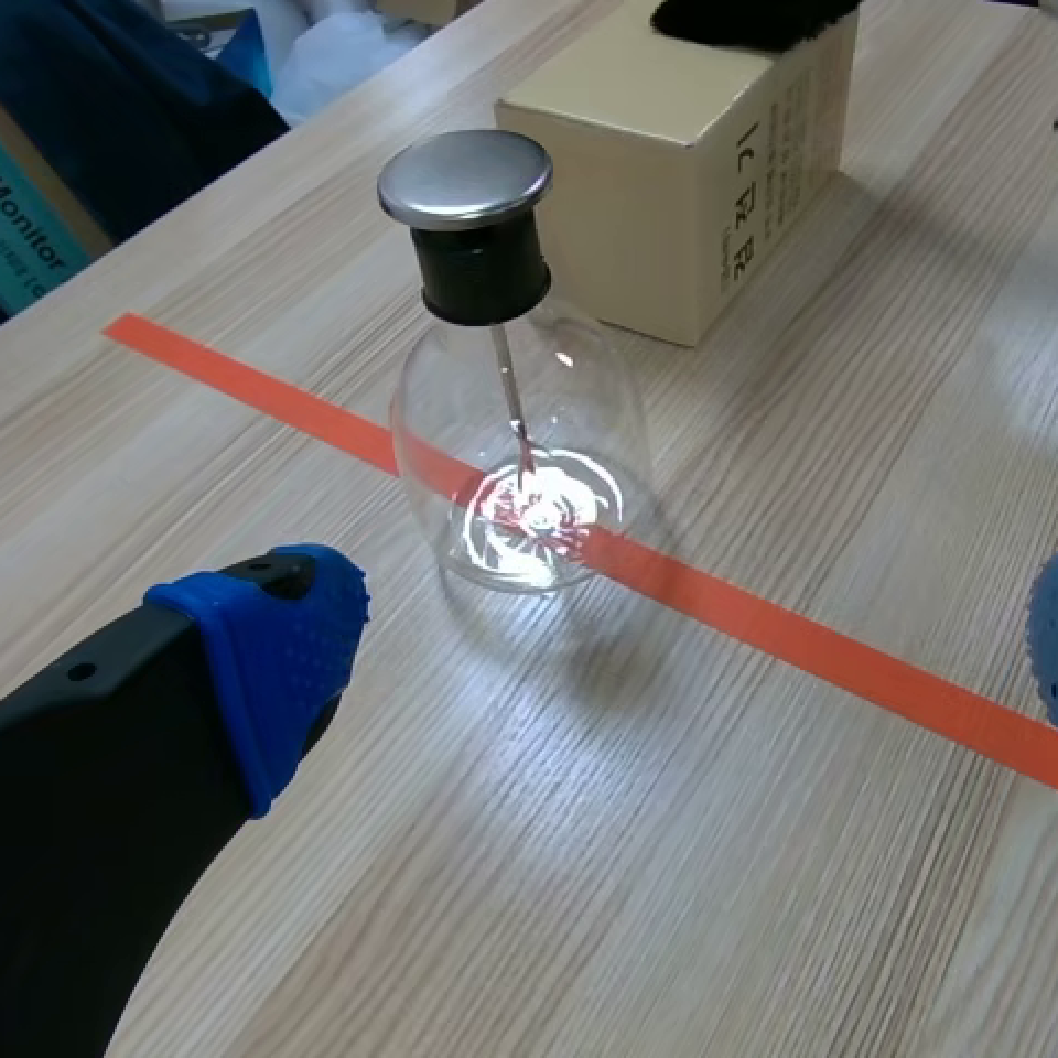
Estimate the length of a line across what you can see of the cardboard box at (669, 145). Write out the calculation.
Actual span: about 12.6 cm
Opposite edges: (655, 336), (678, 42)
Span in pixels = sqrt((678 - 655)^2 + (336 - 42)^2) = 295 px
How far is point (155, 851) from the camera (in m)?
0.079
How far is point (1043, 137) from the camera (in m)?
0.493
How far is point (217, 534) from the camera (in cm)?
37.4
